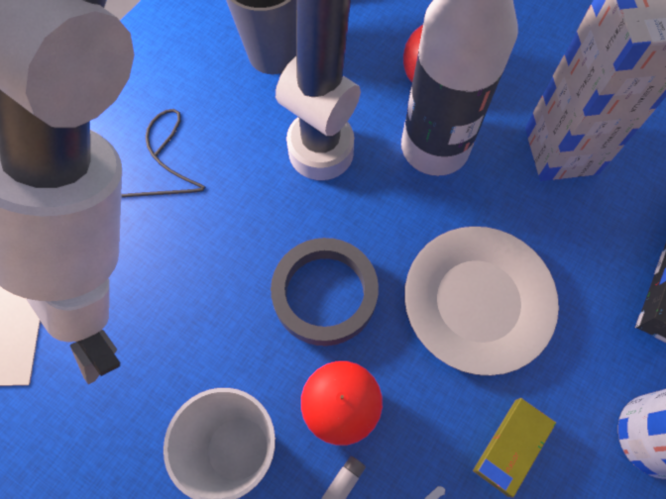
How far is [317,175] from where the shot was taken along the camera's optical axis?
61.8cm

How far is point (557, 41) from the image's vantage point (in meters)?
0.696

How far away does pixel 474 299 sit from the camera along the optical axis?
1.895 feet

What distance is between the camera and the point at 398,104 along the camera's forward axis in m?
0.665

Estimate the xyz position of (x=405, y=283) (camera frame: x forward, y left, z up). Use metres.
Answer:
(0.589, -0.073, -0.034)

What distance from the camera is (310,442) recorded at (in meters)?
0.536

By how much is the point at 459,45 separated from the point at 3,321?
19.02 inches

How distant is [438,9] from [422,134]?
0.140 m

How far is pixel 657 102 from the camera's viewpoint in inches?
19.92

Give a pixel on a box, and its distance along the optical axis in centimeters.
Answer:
[514,448], 51.2 centimeters

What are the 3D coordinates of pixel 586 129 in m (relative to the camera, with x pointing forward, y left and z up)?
(0.535, -0.234, 0.111)

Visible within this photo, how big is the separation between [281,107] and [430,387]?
34.4cm

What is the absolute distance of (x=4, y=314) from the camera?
1.899 ft

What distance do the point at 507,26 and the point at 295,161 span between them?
0.829 feet

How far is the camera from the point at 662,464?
0.474 metres
